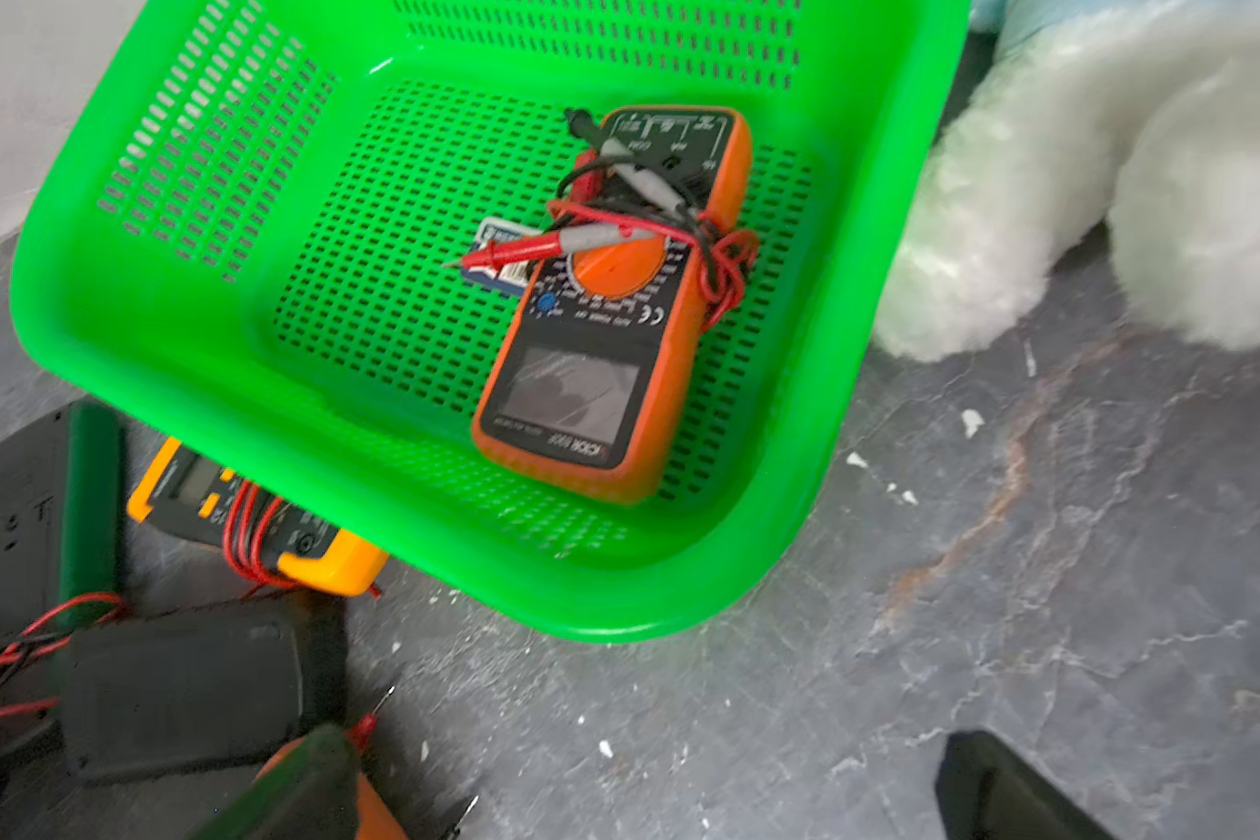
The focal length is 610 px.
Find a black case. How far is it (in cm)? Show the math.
Pixel: (205, 687)
Edge pixels: (59, 714), (345, 664)
Apparent size = √((345 - 59)² + (714 - 664)²) = 290 px
Physical size ≈ 12.4 cm
Depth = focal length × physical size / apparent size = 610 × 12.4 / 290 = 26.1 cm
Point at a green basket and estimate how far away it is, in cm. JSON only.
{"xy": [380, 21], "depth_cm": 36.0}
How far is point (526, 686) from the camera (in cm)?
26.8
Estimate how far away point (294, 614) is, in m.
0.265
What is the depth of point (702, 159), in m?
0.264
